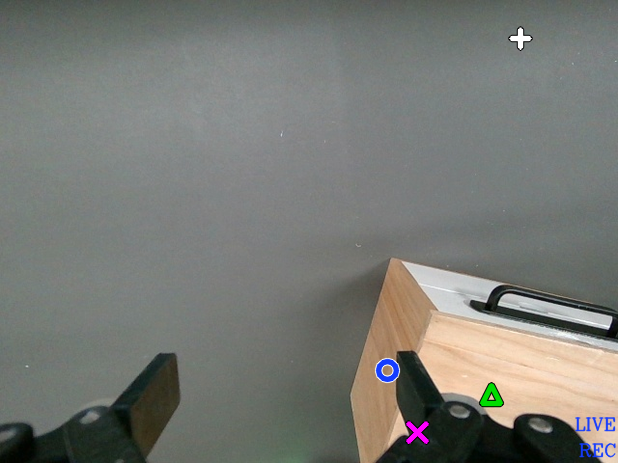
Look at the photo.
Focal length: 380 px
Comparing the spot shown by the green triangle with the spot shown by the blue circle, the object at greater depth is the spot shown by the blue circle.
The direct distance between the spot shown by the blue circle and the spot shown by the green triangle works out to 12cm.
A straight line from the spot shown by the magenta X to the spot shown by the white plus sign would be 59cm long.
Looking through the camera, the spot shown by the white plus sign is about 52cm away.
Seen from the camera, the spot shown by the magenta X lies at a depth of 11cm.
